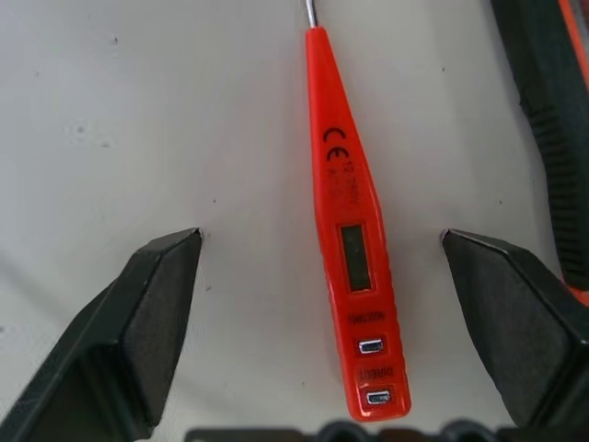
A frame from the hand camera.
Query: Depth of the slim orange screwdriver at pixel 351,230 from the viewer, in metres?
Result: Close to 0.092 m.
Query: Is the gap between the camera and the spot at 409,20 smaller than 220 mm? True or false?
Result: True
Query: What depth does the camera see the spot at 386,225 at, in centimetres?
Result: Looks like 9.9 cm.
